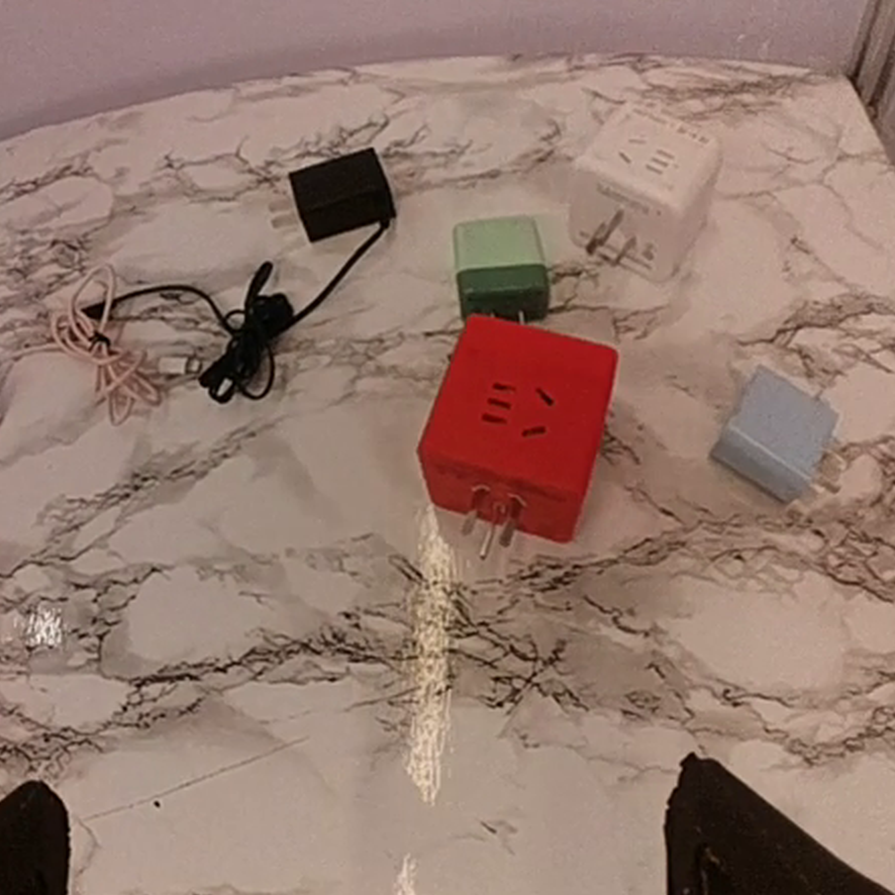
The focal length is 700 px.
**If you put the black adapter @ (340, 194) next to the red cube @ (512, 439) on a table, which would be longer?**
red cube

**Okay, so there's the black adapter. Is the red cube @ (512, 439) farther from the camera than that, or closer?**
closer

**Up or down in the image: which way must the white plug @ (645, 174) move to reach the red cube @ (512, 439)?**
down

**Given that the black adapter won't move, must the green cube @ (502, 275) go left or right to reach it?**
left

